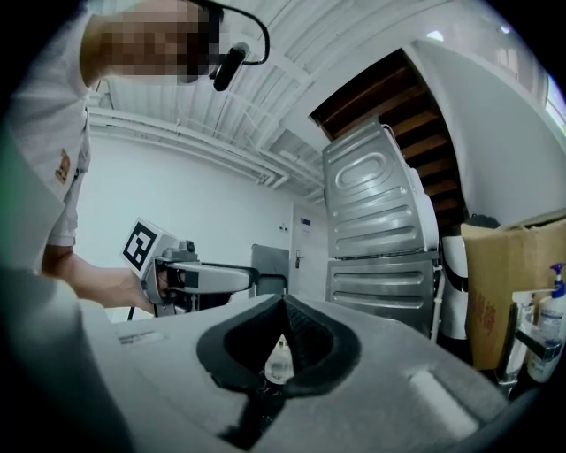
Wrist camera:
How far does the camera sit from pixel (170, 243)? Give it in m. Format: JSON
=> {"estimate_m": 0.163}
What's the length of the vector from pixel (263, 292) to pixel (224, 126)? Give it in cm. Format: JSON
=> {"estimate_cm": 246.2}
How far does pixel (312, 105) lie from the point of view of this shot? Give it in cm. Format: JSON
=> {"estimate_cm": 110.5}
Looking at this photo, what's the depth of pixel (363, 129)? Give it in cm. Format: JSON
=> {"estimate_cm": 66.4}
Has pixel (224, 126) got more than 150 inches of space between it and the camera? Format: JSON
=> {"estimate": false}
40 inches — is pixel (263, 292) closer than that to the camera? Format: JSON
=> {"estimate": false}
